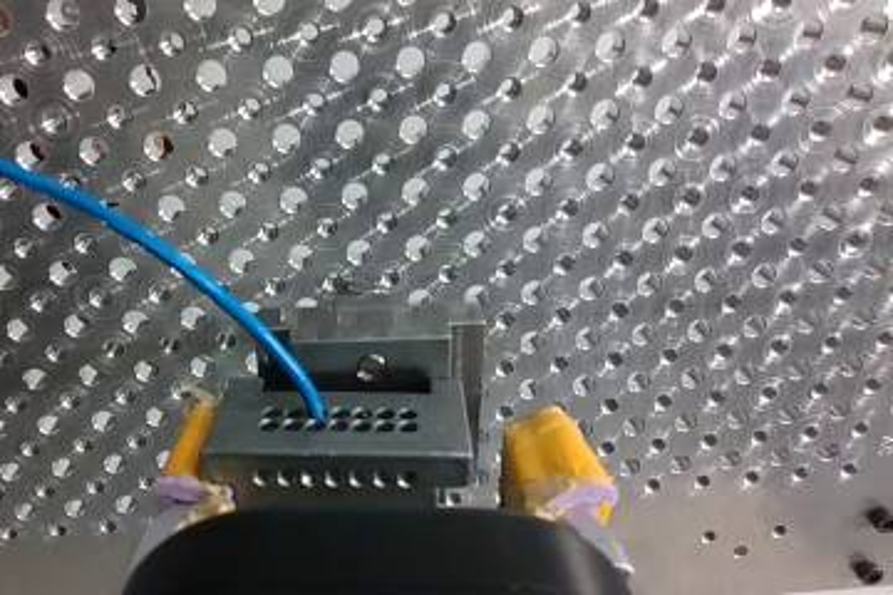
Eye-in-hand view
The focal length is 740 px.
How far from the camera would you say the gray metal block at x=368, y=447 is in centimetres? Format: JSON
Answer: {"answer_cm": 11.5}
